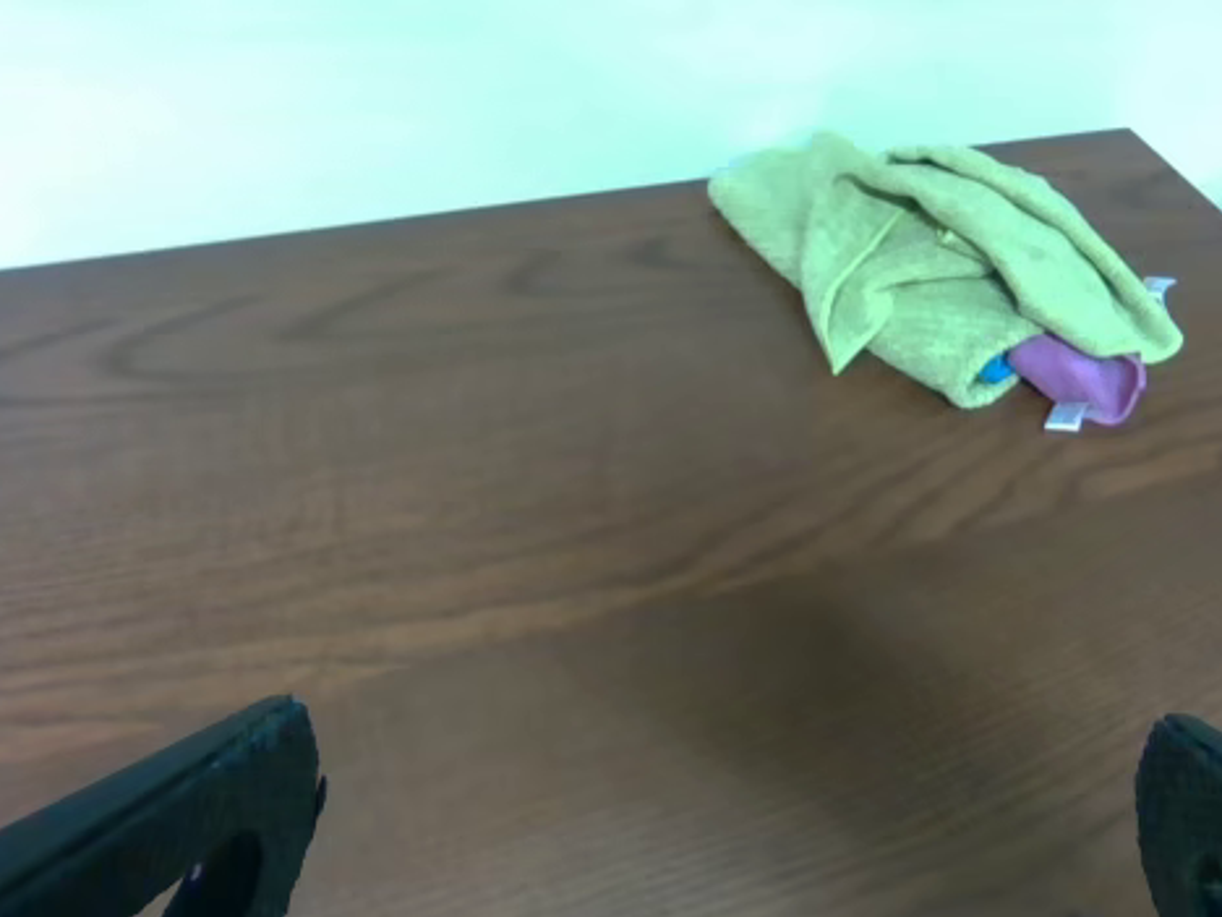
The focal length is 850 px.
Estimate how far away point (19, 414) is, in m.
0.47
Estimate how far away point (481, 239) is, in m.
0.59
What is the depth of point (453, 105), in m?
0.58
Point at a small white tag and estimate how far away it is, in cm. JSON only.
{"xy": [1069, 414], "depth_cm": 49.3}
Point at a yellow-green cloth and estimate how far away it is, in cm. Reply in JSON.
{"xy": [941, 257], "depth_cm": 49.8}
